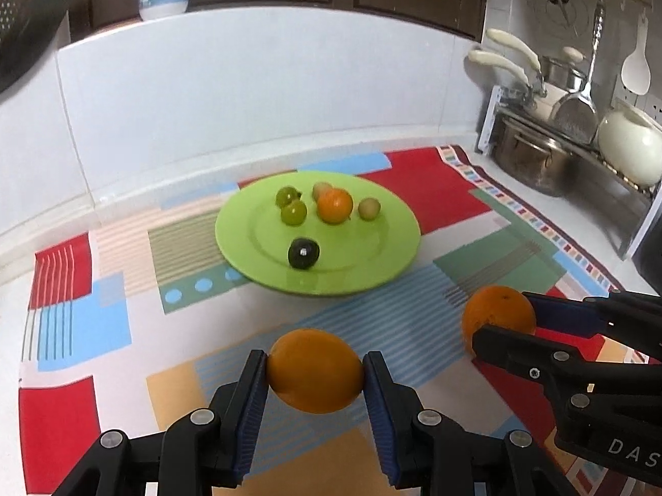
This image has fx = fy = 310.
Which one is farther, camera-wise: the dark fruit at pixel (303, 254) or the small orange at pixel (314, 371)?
dark fruit
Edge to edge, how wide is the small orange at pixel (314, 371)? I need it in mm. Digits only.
35
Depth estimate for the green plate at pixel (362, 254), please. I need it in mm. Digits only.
313
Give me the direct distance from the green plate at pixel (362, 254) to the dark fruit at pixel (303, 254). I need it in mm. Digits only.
68
